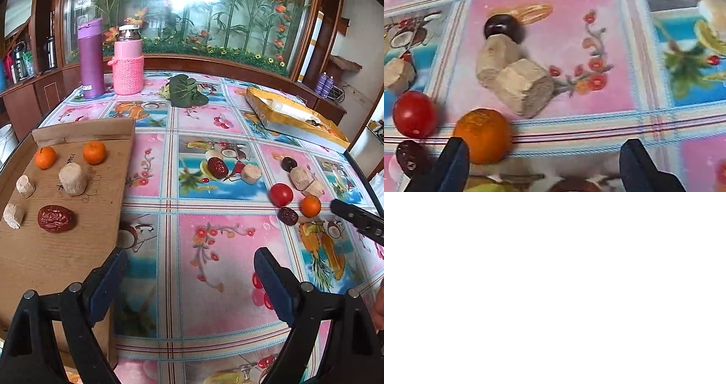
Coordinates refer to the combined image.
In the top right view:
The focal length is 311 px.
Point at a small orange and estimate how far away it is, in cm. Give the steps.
Pixel: (483, 136)
Edge pixels: (470, 111), (502, 159)
Span in pixels = sqrt((502 - 470)^2 + (159 - 111)^2) = 58 px
Actual span ≈ 3.1 cm
Distance = focal length * actual span / span in pixels = 311 * 3.1 / 58 = 16.6 cm
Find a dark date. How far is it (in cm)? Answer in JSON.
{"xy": [412, 157], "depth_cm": 16.3}
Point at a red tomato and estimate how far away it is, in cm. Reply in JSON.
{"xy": [415, 114], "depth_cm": 17.6}
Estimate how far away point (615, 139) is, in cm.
16.3
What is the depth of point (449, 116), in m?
0.20
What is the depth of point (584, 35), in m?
0.22
